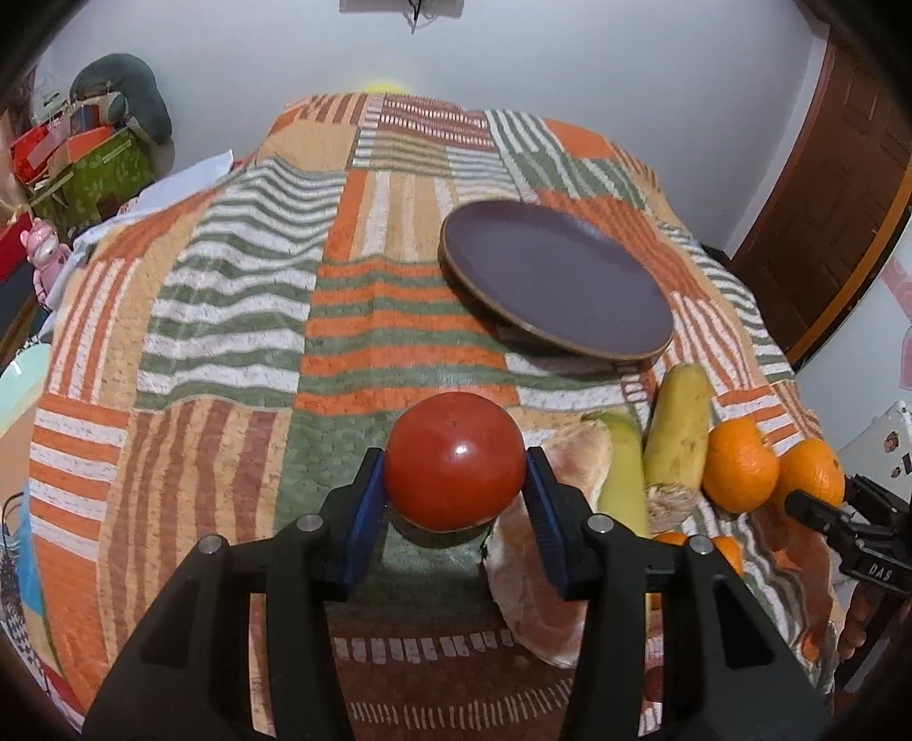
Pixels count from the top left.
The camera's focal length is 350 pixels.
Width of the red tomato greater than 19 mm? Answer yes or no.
yes

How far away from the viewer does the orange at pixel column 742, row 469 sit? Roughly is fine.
147 mm

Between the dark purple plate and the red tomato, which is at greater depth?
the dark purple plate

